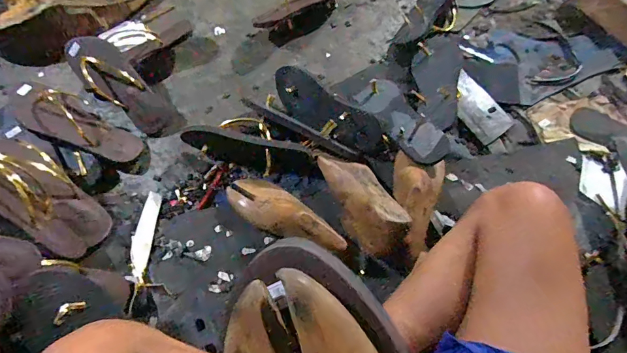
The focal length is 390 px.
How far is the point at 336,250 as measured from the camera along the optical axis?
57.2 centimetres

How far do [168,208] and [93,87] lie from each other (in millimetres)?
262

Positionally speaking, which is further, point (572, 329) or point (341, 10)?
point (341, 10)

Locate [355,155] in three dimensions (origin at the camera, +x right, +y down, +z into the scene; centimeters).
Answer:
(7.4, -3.7, 68.3)

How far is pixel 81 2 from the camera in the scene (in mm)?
823

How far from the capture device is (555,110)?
734mm

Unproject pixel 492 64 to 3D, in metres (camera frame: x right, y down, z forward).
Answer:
(0.361, -0.227, 0.785)

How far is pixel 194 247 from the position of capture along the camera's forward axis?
2.075ft

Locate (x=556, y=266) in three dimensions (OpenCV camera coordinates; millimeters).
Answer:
(292, 108, 466)

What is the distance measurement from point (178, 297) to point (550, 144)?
0.70 m

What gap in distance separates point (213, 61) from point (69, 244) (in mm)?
450

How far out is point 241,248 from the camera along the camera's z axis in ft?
2.05

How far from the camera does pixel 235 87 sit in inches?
32.46

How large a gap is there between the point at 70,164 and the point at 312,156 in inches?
16.60

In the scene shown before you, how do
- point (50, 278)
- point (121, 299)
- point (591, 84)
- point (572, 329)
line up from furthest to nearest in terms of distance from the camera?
point (591, 84) → point (121, 299) → point (50, 278) → point (572, 329)

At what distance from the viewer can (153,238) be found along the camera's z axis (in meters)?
0.64

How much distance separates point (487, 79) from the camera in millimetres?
767

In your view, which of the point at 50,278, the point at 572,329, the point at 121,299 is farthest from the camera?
the point at 121,299

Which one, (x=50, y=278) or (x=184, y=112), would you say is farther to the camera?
(x=184, y=112)

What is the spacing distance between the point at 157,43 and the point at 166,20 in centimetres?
10.8

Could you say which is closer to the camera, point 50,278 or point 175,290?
point 50,278

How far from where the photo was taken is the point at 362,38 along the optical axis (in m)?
0.86

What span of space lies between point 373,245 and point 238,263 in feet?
0.72
